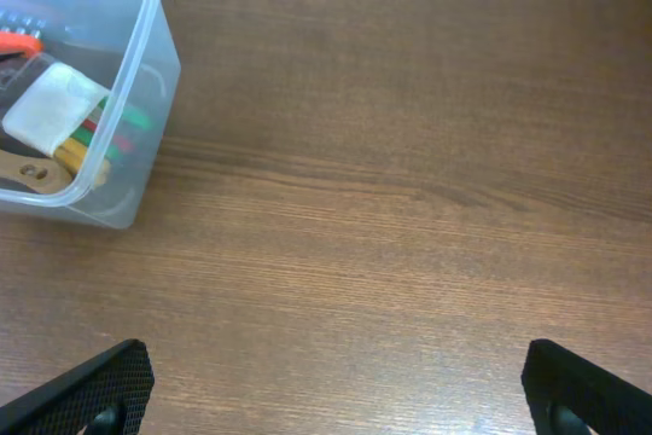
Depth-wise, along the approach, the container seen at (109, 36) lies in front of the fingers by 0.31 meters.
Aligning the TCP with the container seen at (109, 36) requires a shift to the left.
